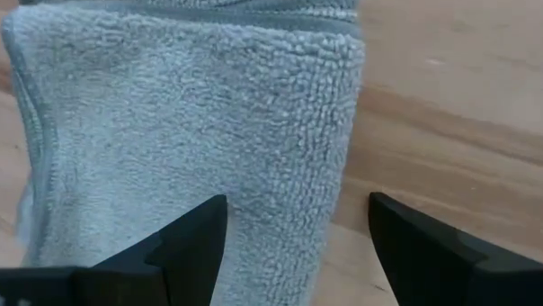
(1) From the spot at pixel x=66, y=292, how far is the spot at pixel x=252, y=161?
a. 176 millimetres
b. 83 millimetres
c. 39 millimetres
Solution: b. 83 millimetres
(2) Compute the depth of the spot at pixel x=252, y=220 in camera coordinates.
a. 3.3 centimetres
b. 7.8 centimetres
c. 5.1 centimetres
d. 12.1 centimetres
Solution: d. 12.1 centimetres
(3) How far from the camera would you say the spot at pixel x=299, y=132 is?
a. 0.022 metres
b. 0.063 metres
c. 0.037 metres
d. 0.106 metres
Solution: d. 0.106 metres
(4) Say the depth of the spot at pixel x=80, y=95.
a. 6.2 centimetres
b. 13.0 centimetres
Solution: b. 13.0 centimetres
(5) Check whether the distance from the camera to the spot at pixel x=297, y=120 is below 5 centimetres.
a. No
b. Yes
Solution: a. No
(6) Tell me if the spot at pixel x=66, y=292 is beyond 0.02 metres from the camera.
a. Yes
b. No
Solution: a. Yes
